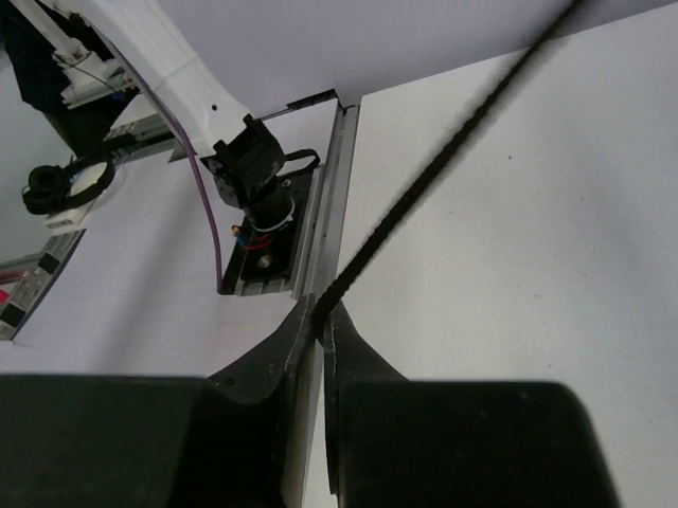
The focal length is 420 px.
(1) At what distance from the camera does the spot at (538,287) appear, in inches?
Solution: ~14.7 inches
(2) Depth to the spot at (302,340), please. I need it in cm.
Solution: ~10.0 centimeters
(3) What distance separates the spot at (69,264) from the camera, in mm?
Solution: ~743 millimeters
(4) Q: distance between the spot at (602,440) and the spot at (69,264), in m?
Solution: ~0.821 meters
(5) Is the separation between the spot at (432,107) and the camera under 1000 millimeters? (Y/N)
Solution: Y
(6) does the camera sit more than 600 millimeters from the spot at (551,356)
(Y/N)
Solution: N
